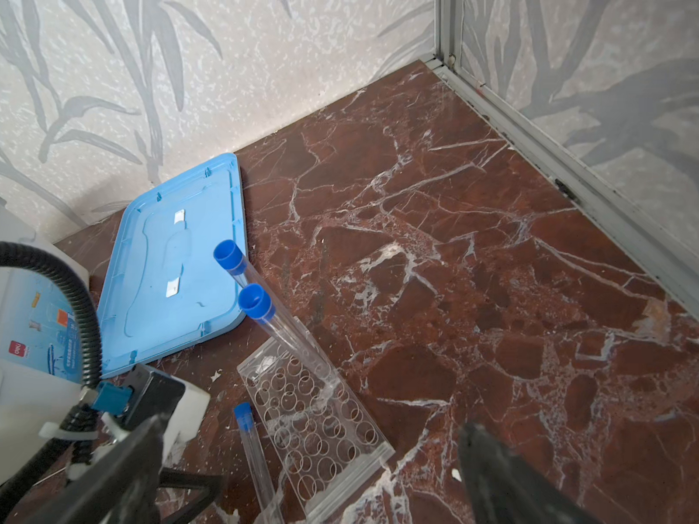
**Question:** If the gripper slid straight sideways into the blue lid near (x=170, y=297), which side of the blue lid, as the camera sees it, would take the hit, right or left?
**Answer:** right

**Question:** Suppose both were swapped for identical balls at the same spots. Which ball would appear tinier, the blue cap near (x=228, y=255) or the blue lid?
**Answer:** the blue lid

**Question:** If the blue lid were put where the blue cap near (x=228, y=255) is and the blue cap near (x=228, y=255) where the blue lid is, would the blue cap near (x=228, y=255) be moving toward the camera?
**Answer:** no

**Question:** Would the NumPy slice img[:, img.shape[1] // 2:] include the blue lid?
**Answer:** no

